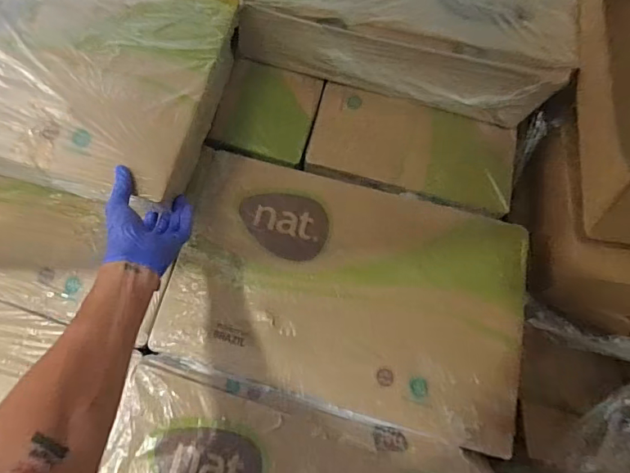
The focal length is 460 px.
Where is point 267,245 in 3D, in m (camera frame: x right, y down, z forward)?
(-0.072, 0.011, 0.677)

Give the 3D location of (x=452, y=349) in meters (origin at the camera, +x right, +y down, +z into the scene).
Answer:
(0.184, 0.152, 0.680)

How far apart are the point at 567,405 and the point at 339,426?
44.4cm

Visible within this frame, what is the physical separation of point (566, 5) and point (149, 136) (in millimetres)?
617

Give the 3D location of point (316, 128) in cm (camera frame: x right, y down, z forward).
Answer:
(0.0, -18.0, 75.3)

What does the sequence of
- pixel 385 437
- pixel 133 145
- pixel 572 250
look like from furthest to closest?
pixel 572 250 → pixel 385 437 → pixel 133 145

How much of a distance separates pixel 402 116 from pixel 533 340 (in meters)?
0.463

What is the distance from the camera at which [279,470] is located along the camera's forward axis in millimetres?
609

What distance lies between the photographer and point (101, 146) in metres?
0.543

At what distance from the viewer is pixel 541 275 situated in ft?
2.755

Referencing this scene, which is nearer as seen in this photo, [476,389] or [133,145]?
[133,145]

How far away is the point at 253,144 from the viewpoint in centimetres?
71.5

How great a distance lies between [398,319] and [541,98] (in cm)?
37.6

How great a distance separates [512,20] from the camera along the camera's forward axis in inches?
26.08

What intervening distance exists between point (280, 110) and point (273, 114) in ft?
0.046

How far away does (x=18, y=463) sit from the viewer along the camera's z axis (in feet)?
0.907

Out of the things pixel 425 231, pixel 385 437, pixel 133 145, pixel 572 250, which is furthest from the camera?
pixel 572 250

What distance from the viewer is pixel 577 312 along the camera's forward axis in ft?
2.687

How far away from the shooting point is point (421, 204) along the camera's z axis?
710mm

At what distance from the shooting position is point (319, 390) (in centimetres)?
66.2

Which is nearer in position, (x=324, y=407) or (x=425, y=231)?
(x=324, y=407)

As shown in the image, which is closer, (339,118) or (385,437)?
(385,437)

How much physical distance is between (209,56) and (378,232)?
0.349 meters
